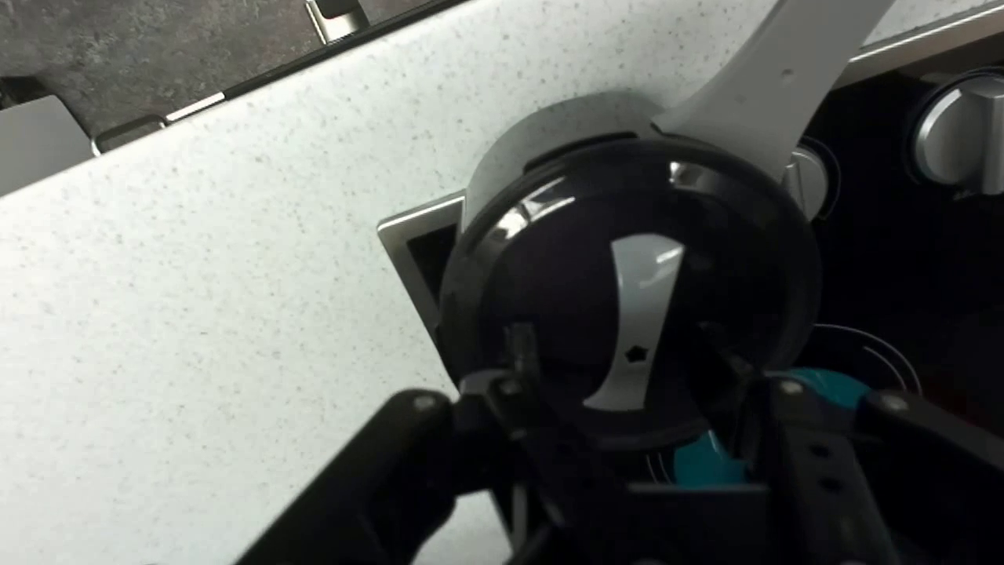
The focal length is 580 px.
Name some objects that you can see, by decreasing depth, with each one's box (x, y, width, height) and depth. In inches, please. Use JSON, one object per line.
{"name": "black stove", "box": [379, 71, 625, 364], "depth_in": 10.3}
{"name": "black pot lid", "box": [438, 138, 381, 311], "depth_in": 5.9}

